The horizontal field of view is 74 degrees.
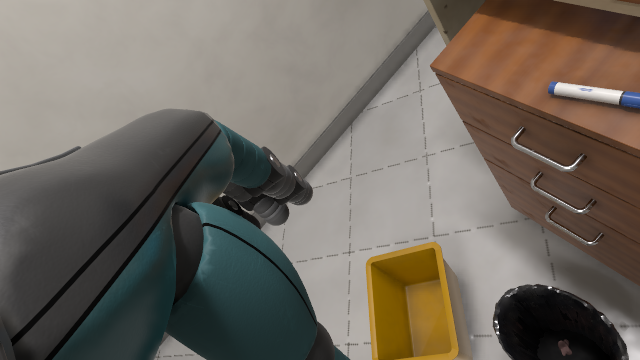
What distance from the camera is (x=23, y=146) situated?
1.169 metres

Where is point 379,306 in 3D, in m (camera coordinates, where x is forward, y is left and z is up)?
(1.127, -0.157, -0.333)

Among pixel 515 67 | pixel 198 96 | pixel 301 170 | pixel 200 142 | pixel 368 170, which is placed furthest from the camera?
pixel 301 170

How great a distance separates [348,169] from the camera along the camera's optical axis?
164.6cm

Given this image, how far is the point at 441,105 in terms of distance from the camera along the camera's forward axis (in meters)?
1.537

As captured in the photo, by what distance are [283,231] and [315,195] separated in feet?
0.625

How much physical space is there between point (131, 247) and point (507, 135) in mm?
781

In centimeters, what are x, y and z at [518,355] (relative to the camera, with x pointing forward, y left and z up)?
(84.5, -39.2, -34.7)

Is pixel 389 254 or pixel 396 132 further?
pixel 396 132

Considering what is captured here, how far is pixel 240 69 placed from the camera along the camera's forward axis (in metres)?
1.395

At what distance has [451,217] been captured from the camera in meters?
1.316

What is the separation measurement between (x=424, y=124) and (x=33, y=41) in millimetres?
1199

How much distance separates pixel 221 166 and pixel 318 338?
5.3 cm

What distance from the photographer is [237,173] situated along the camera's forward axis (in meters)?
0.157

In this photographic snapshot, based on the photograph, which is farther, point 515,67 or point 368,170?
point 368,170

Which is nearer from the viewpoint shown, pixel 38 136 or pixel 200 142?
pixel 200 142

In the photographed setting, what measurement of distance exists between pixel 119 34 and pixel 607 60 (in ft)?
3.692

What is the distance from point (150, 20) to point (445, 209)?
40.43 inches

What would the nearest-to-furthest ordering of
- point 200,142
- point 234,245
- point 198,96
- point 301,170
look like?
point 234,245 → point 200,142 → point 198,96 → point 301,170

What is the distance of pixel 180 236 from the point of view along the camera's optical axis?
0.085 m

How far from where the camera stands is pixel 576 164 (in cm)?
60.6

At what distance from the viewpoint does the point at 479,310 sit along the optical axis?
1.147m

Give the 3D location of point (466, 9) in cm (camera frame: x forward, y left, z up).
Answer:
(93.4, -32.0, 37.2)
